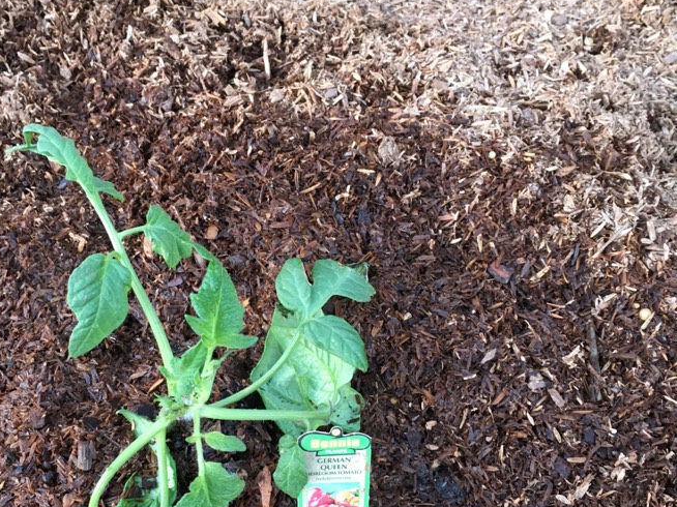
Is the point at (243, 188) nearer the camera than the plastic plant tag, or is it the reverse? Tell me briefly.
The plastic plant tag, it seems.
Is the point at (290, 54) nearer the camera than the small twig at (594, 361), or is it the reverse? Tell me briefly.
The small twig at (594, 361), it seems.
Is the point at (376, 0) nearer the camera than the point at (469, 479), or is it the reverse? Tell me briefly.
The point at (469, 479), it seems.
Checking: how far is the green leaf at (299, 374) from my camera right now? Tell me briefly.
Somewhere near 74cm.
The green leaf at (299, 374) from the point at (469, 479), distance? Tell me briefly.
It's about 15cm.
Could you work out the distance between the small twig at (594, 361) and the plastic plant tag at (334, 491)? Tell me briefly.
Best guess: 24cm.
